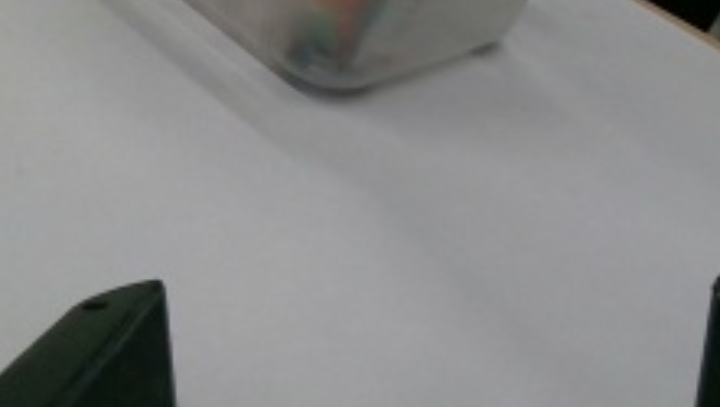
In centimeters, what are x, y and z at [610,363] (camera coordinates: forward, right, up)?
(20.0, 7.3, -4.6)

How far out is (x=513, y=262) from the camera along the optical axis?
8.76 inches

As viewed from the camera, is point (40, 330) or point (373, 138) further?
point (373, 138)

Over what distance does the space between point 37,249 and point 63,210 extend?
0.61 inches

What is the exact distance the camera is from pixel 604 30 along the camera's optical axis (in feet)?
1.26

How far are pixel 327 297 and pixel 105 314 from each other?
110 mm

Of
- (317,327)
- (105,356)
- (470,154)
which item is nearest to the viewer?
(105,356)

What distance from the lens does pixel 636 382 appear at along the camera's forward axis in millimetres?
197

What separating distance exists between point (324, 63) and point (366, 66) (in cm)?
1.5

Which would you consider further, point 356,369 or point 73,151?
point 73,151

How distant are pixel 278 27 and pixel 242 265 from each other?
0.10 meters

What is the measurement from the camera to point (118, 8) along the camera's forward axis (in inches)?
10.97

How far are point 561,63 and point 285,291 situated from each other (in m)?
0.21

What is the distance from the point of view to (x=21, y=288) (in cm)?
17.2

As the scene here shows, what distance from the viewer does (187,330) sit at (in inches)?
6.84

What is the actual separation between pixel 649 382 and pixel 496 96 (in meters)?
0.14

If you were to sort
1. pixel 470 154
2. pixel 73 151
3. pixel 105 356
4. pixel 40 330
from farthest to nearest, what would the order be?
pixel 470 154, pixel 73 151, pixel 40 330, pixel 105 356

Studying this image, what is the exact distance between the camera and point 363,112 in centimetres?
26.6

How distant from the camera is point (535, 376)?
18.9 cm

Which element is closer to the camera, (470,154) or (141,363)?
(141,363)

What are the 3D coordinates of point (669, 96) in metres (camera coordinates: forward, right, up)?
(0.344, 0.150, 0.052)

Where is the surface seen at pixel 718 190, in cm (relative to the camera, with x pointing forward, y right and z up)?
(28.8, 14.7, 0.5)

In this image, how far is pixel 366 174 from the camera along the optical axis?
23.9 centimetres
